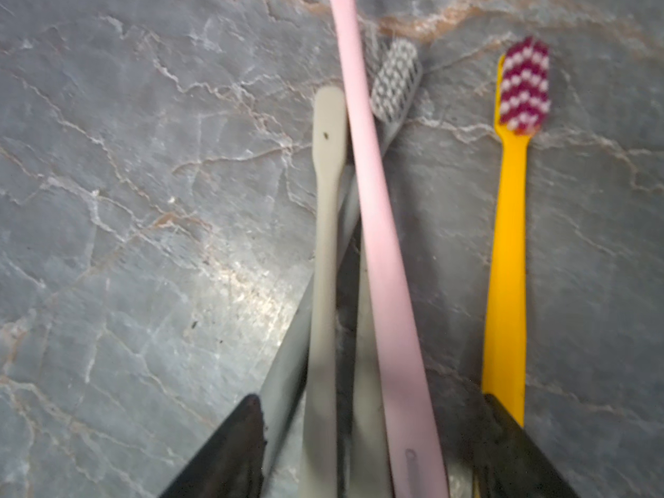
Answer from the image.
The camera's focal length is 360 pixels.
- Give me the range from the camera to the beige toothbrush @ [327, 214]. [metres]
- 0.103 m
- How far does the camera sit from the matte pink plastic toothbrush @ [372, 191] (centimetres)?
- 9.6 cm
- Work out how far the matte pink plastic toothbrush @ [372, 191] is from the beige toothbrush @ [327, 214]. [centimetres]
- 1.5 cm
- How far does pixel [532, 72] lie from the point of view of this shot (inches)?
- 3.3 in
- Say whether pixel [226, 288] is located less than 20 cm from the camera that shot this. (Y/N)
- Y
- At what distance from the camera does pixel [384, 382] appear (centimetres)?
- 10.3 cm
